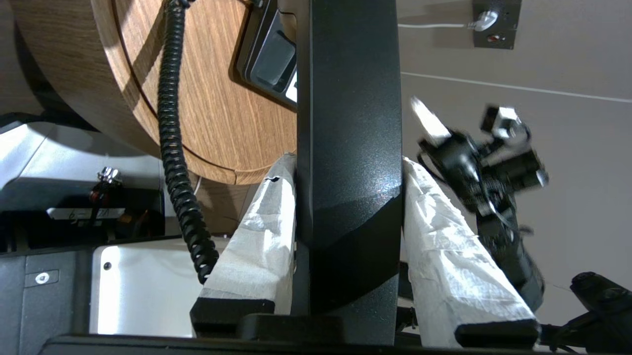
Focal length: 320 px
What's the distance from my viewpoint to the point at [161, 210]?
About 717 mm.
What distance separates the point at [115, 37] from the camera?
About 248 mm.
Estimate how far from the lens the point at [555, 263] is.
About 792 mm.
depth from camera for the point at [287, 82]
About 386 mm.
Estimate depth: the point at [215, 98].
About 340 mm.
Tell me how far into the scene the point at [44, 322] sits, measured from the camera.
About 355 mm.
